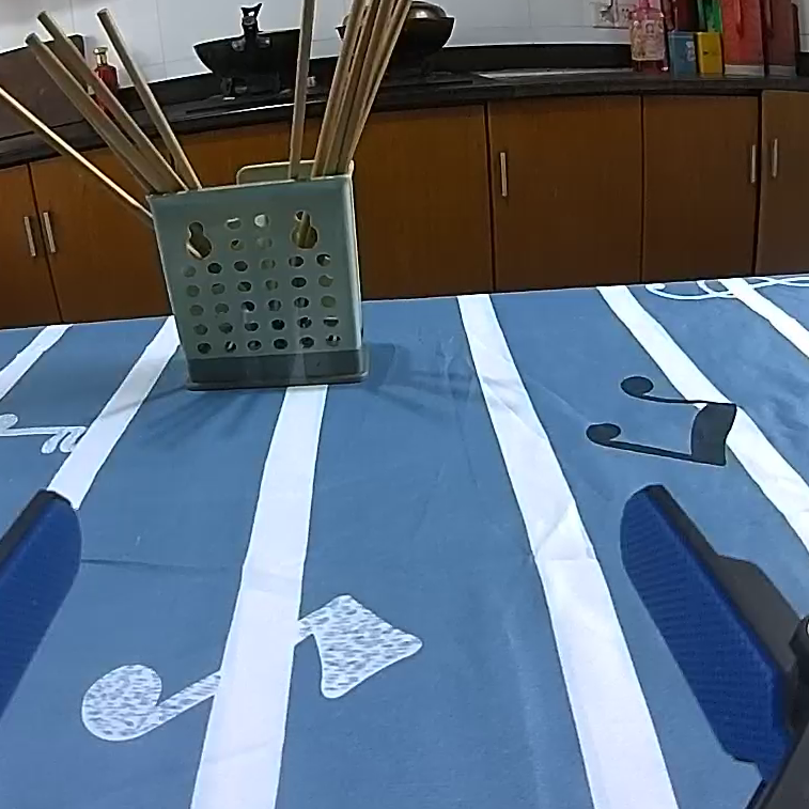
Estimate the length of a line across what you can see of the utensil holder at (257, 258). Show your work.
Physical span ≈ 12.7 cm
Edges: (166, 286), (358, 267)
Apparent span = √((358 - 166)² + (286 - 267)²) = 193 px
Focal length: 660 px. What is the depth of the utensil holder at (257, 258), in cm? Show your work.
Depth = focal length · physical span / apparent span = 660 · 12.7 / 193 = 43.4 cm
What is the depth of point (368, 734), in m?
0.19
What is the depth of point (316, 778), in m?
0.18
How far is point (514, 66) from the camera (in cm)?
193.9
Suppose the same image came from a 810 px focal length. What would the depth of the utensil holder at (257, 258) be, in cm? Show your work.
Depth = focal length · physical span / apparent span = 810 · 12.7 / 193 = 53.3 cm
